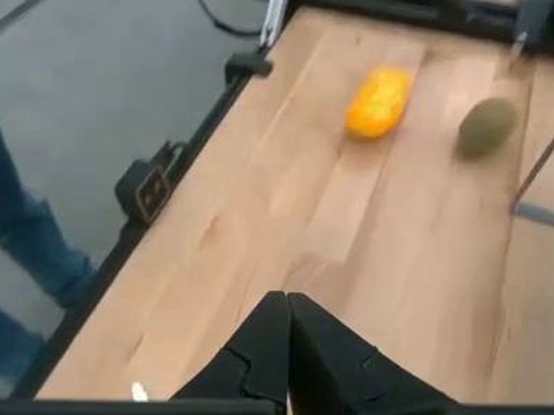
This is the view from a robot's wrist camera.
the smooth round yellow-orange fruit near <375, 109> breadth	5.5 cm
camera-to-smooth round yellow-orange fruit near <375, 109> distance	47.9 cm
